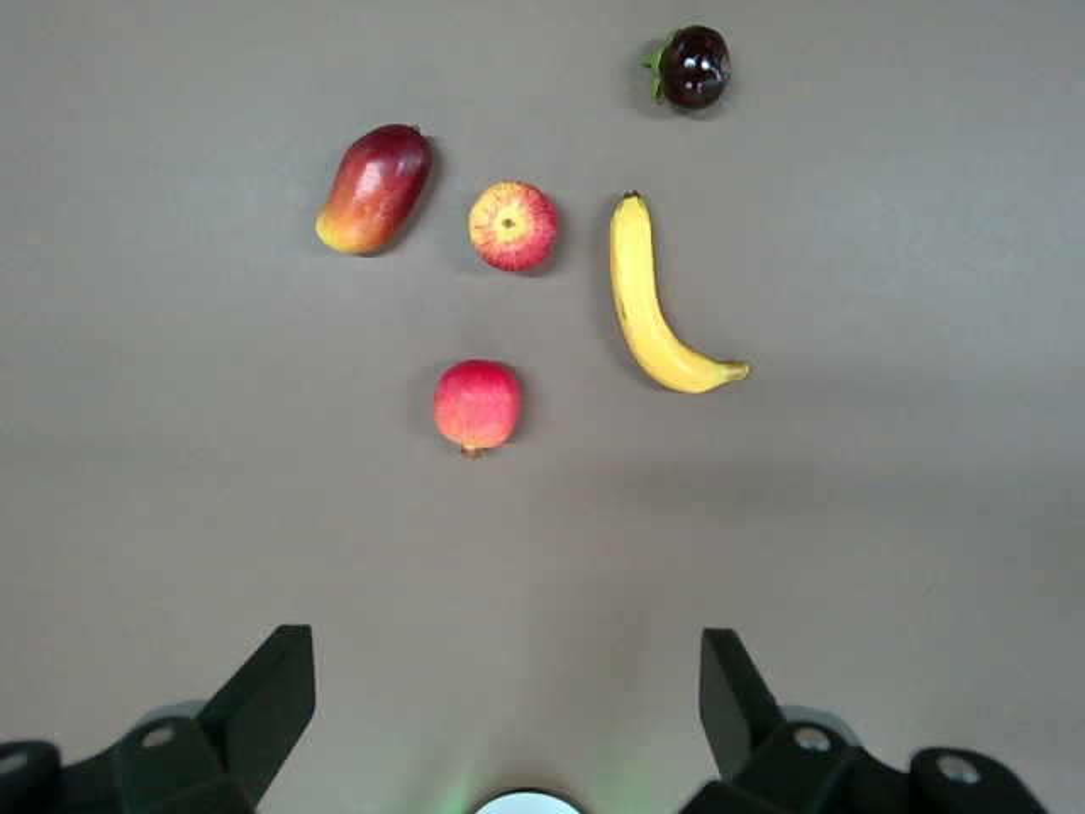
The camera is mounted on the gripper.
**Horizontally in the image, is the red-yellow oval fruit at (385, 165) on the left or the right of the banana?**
left

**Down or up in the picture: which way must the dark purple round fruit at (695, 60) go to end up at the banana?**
down

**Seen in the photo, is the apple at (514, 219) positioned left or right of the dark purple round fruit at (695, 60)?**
left

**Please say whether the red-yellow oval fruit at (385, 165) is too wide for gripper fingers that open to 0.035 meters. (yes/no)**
yes

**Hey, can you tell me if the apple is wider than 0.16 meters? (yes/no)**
no

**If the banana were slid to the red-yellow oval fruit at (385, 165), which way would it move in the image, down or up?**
up

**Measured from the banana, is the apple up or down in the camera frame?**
up

